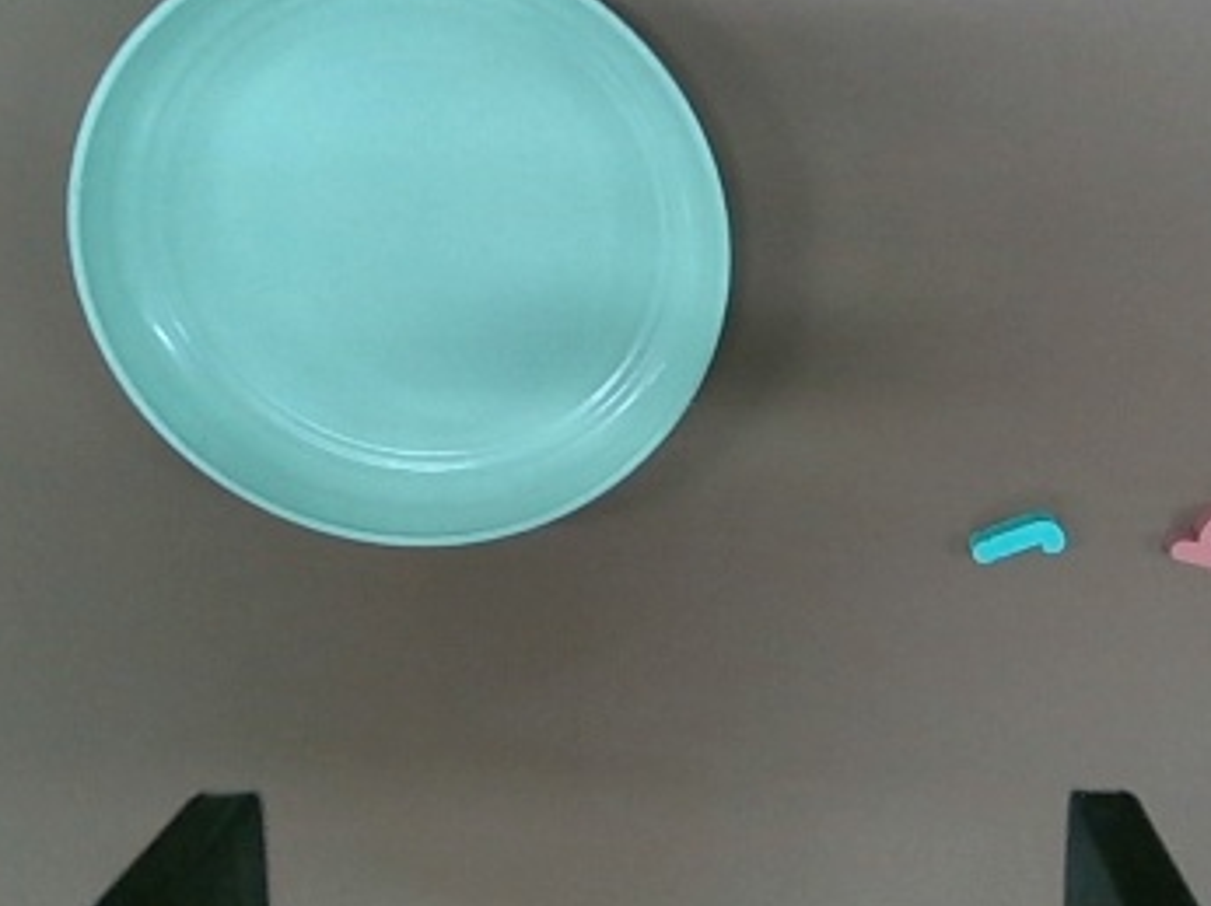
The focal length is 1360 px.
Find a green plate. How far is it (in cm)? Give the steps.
Position in the image: (400, 222)
Endpoints: (71, 236), (726, 236)
Size in the image = 726 - 71 = 655 px
Actual size ≈ 19.6 cm
Distance from the camera = focal length · actual size / size in the image = 1360 · 19.6 / 655 = 40.7 cm
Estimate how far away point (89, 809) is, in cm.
50.7
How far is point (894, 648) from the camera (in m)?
0.50
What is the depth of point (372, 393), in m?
0.45
